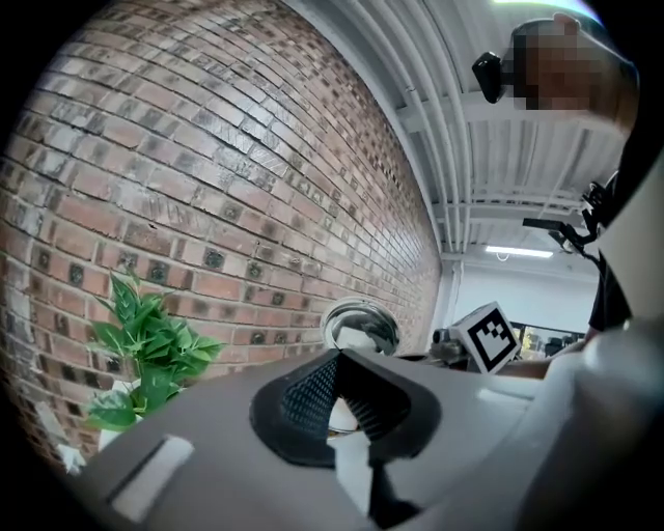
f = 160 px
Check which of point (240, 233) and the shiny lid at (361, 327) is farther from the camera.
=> point (240, 233)
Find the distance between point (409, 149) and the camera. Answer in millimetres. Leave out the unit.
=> 1098
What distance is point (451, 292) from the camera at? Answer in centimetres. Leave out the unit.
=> 304.7
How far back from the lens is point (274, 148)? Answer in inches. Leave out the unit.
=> 14.4
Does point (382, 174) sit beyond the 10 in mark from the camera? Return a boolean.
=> True
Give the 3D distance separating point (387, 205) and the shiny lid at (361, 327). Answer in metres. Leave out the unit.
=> 0.847
